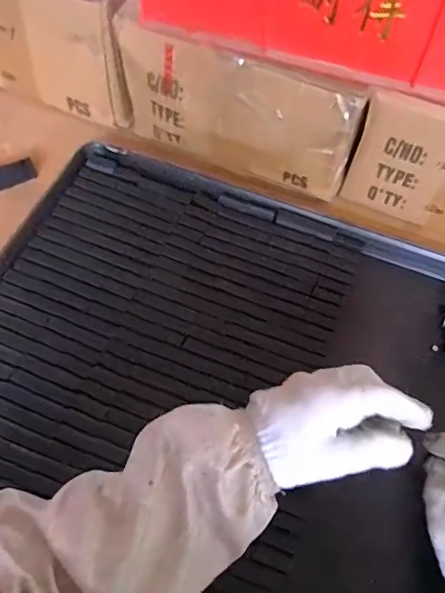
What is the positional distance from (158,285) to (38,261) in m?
0.118

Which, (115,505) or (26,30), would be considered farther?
(26,30)

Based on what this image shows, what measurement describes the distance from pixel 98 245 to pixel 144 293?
71 millimetres

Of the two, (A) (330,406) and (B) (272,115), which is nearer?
(A) (330,406)

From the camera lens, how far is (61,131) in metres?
0.655

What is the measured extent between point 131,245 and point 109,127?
0.194 m

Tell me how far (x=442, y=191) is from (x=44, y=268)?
0.404 m

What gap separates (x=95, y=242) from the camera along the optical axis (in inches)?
21.19

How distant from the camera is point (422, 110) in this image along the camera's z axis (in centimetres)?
49.6

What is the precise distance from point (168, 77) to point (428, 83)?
0.832 feet

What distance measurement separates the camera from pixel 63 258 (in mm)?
526

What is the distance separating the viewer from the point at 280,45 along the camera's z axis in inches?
19.89

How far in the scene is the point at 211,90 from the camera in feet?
1.842

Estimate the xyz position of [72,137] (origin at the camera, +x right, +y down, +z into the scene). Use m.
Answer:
(-0.176, -0.178, 0.654)

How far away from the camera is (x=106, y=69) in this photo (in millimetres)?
606

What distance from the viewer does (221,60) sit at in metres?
0.541

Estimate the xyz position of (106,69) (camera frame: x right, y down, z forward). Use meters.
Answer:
(-0.123, -0.234, 0.606)

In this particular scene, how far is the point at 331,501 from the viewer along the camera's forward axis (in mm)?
412

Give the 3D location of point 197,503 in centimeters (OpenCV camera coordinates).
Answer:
(-1.7, 14.2, 33.1)

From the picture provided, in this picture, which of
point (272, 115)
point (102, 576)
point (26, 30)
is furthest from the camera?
point (26, 30)

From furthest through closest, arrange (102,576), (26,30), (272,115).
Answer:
1. (26,30)
2. (272,115)
3. (102,576)

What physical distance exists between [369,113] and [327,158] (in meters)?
0.060

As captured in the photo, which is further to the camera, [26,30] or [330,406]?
[26,30]
